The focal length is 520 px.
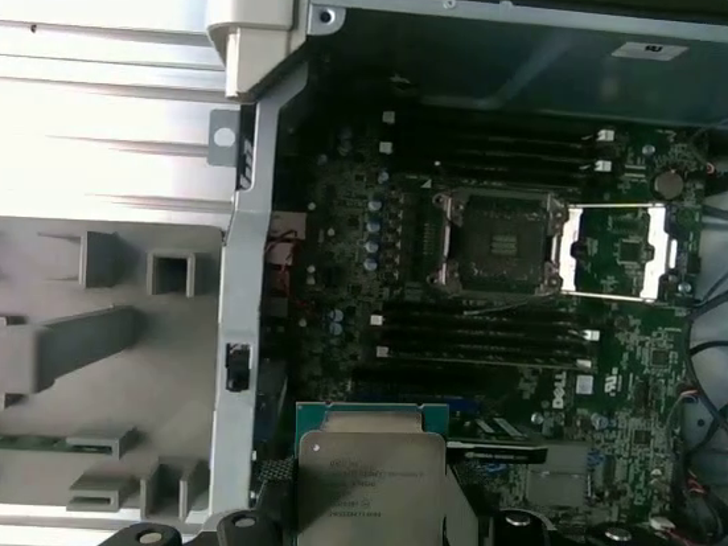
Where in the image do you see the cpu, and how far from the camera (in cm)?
[370, 492], 14.6 cm

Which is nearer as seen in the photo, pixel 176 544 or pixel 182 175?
pixel 176 544

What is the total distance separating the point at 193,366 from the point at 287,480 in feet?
0.841

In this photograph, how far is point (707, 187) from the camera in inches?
15.58

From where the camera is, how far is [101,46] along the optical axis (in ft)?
1.198

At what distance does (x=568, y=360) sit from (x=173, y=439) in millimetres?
288

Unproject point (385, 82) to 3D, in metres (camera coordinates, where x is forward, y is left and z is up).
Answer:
(0.331, -0.013, 0.120)

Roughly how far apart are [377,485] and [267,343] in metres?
0.212

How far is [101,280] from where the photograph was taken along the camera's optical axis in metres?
0.348

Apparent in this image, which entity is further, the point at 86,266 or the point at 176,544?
the point at 86,266

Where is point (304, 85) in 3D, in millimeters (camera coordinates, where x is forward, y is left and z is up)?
(228, 26, 82)

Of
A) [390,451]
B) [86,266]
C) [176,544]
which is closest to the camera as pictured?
[176,544]

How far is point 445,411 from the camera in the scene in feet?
0.522

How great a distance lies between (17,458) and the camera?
361mm

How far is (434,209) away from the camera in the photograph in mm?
369

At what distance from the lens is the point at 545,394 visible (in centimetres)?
37.9

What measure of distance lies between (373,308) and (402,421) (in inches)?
8.49

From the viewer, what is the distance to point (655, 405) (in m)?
0.386
